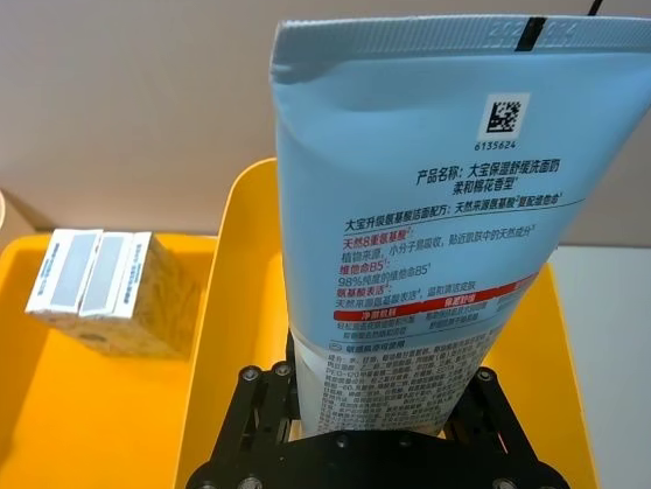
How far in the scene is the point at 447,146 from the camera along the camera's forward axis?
6.5cm

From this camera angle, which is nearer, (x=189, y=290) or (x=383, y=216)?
(x=383, y=216)

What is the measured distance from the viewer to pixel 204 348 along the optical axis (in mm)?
266

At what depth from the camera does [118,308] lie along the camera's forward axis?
0.929 ft

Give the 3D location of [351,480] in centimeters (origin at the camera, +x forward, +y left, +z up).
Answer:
(11.1, -0.6, -5.8)

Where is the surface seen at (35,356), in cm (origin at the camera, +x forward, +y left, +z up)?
(36.9, 23.2, -9.0)

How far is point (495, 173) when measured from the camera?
6.8cm

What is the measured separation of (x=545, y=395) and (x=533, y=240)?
0.741 ft

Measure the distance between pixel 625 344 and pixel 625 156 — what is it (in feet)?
0.527

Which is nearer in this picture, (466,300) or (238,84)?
(466,300)

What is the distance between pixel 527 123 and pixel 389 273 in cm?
3.2

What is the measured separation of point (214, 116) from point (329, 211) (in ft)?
0.834

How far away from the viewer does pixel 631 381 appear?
353 millimetres

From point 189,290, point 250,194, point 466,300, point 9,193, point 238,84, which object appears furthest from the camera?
point 9,193

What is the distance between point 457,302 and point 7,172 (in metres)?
0.405

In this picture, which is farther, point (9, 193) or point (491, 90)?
point (9, 193)

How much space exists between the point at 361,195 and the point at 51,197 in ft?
1.346

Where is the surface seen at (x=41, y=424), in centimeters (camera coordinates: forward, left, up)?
(35.2, 21.7, -13.7)

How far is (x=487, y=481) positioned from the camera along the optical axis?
4.39 inches

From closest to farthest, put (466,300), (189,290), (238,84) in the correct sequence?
(466,300), (238,84), (189,290)

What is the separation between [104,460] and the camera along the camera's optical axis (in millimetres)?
339

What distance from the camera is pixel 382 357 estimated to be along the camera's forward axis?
0.097 meters

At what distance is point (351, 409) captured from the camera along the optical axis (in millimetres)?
114
